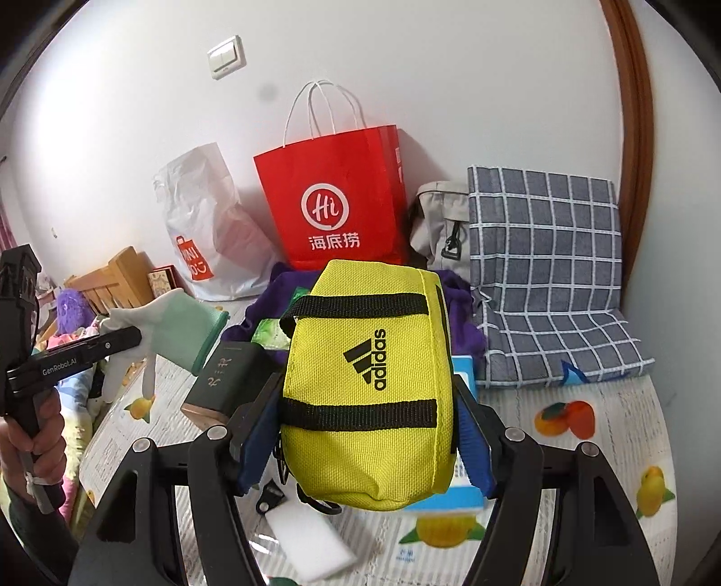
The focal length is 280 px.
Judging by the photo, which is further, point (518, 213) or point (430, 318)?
point (518, 213)

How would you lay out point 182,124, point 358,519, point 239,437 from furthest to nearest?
point 182,124, point 358,519, point 239,437

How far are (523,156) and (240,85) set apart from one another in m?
0.58

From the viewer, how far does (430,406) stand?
9.4 cm

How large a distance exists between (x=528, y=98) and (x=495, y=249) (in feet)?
1.02

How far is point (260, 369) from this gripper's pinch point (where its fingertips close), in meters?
0.25

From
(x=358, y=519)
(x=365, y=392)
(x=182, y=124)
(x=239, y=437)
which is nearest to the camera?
(x=239, y=437)

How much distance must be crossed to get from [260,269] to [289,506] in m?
0.43

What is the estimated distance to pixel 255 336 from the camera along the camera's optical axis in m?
0.40

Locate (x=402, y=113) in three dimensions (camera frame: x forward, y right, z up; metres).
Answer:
(0.406, 0.064, 0.345)

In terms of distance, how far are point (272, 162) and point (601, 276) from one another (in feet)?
1.85

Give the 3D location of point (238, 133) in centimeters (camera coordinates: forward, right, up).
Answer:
(47.1, -27.9, 37.8)

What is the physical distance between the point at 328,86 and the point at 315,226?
0.906 feet

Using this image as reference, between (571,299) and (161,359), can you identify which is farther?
(161,359)

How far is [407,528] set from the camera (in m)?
0.19

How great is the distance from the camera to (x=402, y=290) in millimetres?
123

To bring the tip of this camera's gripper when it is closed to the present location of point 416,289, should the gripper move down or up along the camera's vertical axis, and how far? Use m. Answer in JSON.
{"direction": "up", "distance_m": 0.044}

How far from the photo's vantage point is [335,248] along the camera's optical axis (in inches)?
19.08

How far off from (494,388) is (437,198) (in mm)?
288

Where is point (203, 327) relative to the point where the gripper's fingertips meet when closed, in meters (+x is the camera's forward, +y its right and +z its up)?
(0.103, -0.156, 0.017)

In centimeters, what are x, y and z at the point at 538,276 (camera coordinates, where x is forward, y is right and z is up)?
(34.2, 24.6, 4.4)

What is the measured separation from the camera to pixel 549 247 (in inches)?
12.84

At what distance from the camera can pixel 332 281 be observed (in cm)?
12.7

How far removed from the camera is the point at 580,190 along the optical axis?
11.69 inches

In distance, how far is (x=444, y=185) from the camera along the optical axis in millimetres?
380

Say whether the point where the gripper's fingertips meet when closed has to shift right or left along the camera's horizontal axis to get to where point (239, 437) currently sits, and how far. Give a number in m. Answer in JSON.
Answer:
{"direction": "left", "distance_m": 0.038}

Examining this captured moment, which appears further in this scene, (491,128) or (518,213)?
(491,128)
